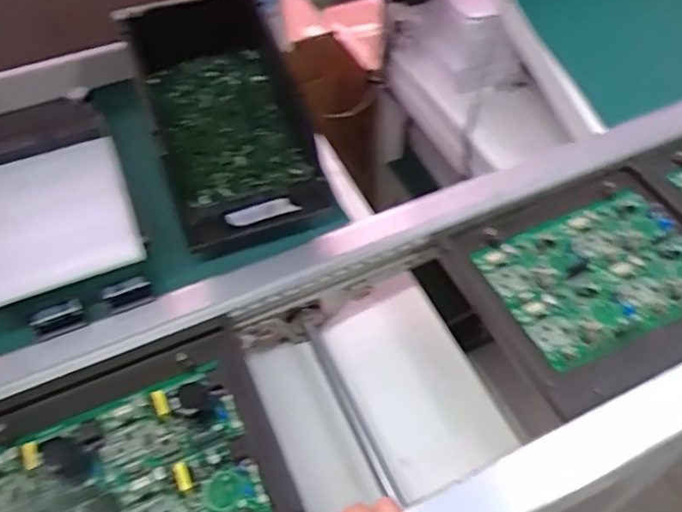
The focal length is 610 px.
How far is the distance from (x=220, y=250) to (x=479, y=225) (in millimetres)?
281

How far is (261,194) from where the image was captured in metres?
0.600

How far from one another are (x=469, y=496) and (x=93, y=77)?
1.986ft

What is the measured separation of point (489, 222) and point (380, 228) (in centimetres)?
12.2

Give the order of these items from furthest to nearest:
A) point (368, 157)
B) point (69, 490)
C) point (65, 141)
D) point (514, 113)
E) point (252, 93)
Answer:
point (368, 157)
point (514, 113)
point (252, 93)
point (65, 141)
point (69, 490)

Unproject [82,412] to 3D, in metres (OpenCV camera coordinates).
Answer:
(-0.227, 0.137, 0.543)

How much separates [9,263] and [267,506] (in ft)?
1.017

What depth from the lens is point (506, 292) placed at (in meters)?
0.608

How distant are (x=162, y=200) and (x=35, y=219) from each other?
11.6 centimetres

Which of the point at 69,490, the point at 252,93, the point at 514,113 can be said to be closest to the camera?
the point at 69,490

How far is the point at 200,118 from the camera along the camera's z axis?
25.97 inches

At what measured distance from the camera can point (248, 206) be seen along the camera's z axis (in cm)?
59.8

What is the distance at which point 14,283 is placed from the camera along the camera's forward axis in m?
0.536

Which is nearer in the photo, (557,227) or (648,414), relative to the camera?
(648,414)

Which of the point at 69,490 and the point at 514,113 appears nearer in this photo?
the point at 69,490

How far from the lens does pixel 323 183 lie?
0.612 m

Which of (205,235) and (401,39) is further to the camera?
(401,39)

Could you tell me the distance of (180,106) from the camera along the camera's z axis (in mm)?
657

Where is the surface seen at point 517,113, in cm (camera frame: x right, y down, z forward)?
(28.5, -23.0, 96.9)

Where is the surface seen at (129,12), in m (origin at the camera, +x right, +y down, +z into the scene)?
(-0.212, -0.245, 0.610)

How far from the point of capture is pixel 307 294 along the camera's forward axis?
0.637 m

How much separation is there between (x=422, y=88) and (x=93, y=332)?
676mm

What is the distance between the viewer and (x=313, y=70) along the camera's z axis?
1115mm
